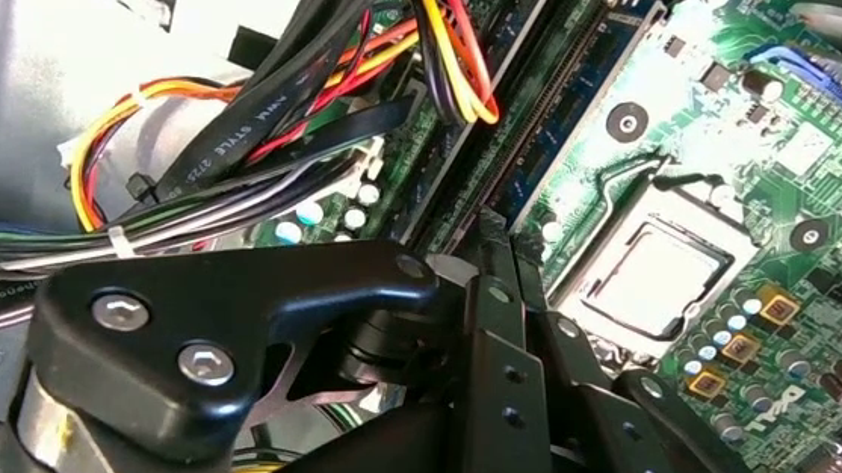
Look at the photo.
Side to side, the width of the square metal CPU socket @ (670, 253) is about 0.055 m.
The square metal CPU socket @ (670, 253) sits 0.188 m from the camera.
